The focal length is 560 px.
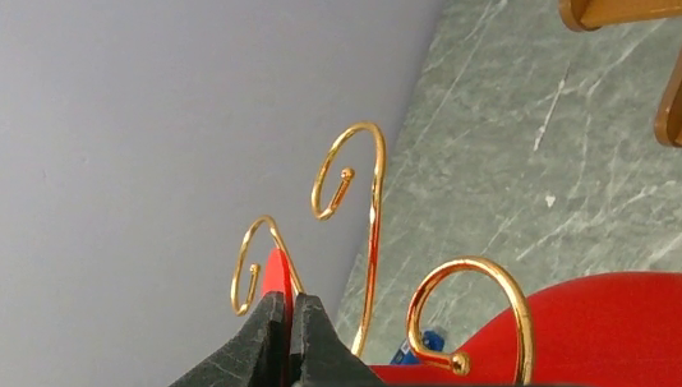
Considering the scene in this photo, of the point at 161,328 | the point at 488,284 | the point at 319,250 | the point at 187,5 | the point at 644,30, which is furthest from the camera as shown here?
the point at 319,250

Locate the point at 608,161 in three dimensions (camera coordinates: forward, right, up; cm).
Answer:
(52.3, 24.6, 2.9)

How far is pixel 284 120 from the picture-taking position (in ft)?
2.61

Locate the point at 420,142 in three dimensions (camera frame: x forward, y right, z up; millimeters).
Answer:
(796, 111, 71)

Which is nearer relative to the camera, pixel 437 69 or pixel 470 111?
pixel 470 111

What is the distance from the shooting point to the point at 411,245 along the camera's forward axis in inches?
29.45

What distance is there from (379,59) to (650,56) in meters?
0.40

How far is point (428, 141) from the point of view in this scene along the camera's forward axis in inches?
30.69

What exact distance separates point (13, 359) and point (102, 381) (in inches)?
4.71

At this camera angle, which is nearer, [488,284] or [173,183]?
[488,284]

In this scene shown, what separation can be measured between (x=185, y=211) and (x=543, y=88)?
0.48m

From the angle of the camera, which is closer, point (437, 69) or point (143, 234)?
point (143, 234)

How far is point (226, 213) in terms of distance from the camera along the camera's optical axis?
0.78 metres

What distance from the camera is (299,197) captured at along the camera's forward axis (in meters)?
0.83

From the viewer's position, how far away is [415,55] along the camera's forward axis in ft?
2.85

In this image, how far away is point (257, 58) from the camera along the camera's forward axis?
76.5 cm

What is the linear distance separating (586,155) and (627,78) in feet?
0.25

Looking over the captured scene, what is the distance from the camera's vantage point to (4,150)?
0.65 meters

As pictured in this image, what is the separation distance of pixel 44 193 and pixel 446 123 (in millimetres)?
527

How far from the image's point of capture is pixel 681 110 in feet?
1.46

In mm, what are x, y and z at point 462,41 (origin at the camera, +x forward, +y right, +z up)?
(778, 165, 206)

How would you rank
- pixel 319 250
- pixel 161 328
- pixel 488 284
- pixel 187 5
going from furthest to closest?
1. pixel 319 250
2. pixel 161 328
3. pixel 187 5
4. pixel 488 284

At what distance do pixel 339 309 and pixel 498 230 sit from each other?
30.3cm
